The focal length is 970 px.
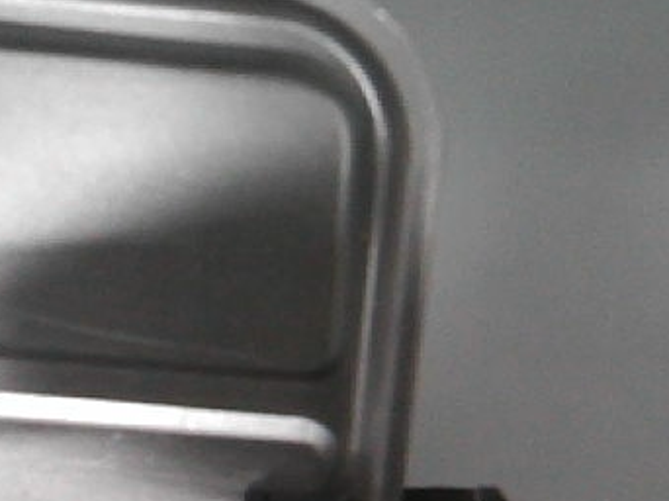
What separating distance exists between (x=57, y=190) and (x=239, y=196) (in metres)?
0.02

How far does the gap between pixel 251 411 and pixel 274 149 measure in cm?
3.4

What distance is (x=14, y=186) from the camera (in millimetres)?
121

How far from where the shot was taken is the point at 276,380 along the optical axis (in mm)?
124

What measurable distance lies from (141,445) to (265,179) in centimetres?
4.2

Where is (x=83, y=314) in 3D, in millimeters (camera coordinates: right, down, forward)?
(-33, 8, 128)

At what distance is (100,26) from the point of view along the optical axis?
11.4cm

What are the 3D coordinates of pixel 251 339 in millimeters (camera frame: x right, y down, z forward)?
(-11, 12, 125)

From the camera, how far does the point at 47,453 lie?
0.435 feet

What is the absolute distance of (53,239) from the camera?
0.400 feet

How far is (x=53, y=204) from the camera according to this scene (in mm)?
121

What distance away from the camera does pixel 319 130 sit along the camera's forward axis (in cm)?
11.7

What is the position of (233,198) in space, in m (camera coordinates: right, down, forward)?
(-0.013, -0.006, 0.119)

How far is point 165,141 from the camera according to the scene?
4.67 inches

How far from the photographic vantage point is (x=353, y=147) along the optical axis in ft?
0.39

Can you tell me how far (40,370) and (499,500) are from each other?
6.2cm

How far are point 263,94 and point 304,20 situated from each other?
0.44 inches

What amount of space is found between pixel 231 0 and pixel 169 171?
0.074 feet
